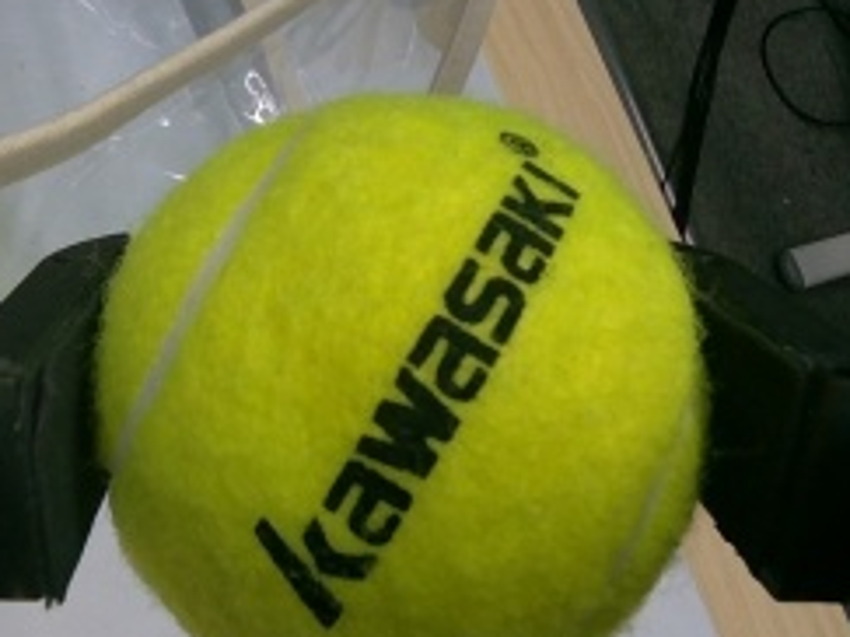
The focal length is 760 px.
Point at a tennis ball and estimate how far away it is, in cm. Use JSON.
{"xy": [404, 372], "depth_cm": 6.4}
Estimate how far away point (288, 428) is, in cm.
6.5
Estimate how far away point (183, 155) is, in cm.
35.0
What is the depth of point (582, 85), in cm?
45.7
